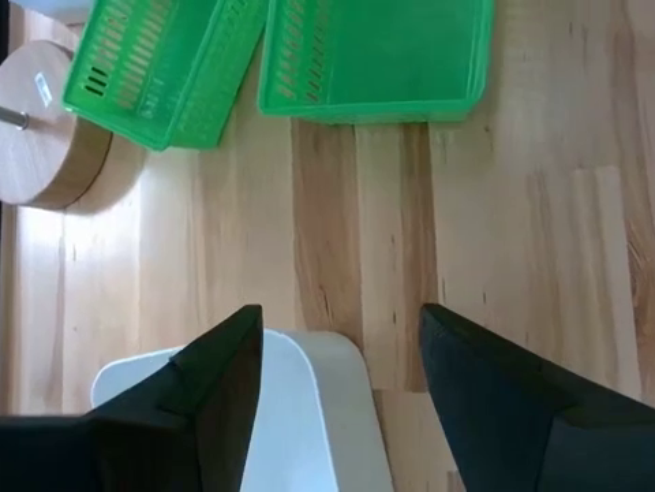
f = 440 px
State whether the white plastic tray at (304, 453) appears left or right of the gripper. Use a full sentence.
The white plastic tray is positioned to the gripper's left.
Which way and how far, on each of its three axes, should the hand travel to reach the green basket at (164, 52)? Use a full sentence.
In the end effector's own frame, reaching the green basket at (164, 52) takes a move of 123 mm to the left, 83 mm up and 282 mm forward.
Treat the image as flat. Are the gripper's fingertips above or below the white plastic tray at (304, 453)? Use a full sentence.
The gripper's fingertips appear above the white plastic tray at (304, 453) in the image.
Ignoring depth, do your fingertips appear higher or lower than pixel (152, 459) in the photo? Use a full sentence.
The fingertips are higher in the photo.
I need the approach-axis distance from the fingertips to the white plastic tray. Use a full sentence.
Along the gripper's pointing direction, the white plastic tray lies ahead of the fingertips by 117 mm.
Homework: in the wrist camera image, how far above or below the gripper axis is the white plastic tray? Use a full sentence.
In the gripper's frame, the white plastic tray sits relative to its pointing line, up or down, at 156 mm down.
